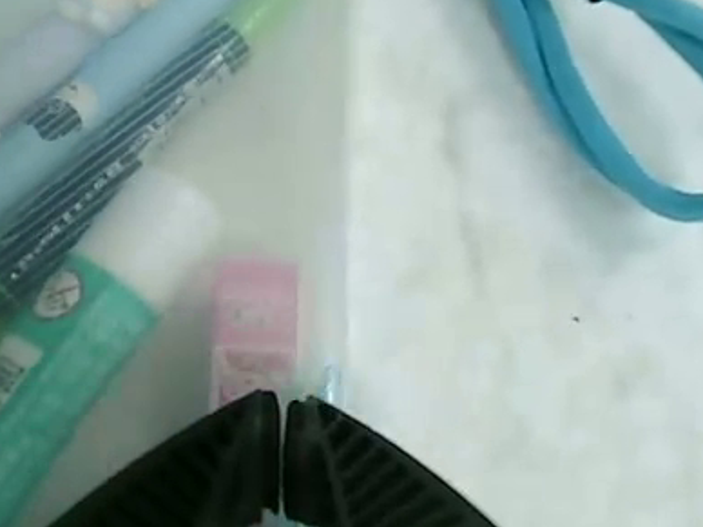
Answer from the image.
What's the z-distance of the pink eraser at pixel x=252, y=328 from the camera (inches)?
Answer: 6.2
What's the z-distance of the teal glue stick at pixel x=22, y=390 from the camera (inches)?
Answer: 5.6
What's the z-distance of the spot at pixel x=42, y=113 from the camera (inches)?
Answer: 6.8
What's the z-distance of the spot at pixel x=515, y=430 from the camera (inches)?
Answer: 6.6
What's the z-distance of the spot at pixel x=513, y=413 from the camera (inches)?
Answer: 6.6
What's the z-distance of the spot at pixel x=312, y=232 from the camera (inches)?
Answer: 7.1
